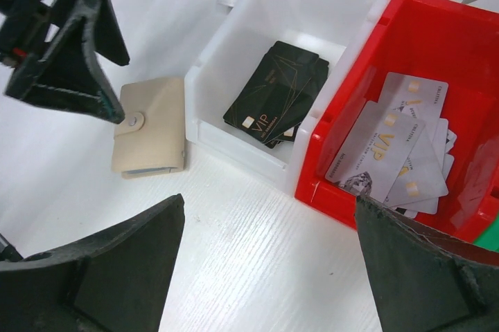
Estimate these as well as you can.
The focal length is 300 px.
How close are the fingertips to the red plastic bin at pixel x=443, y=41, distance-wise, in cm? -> About 20.4 centimeters from the red plastic bin at pixel x=443, y=41.
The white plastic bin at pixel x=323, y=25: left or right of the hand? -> That's right.
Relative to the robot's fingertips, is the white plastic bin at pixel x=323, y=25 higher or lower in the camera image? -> In the camera image, the white plastic bin at pixel x=323, y=25 appears higher than the robot's fingertips.
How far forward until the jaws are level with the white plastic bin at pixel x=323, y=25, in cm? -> Looks like 22.3 centimeters.
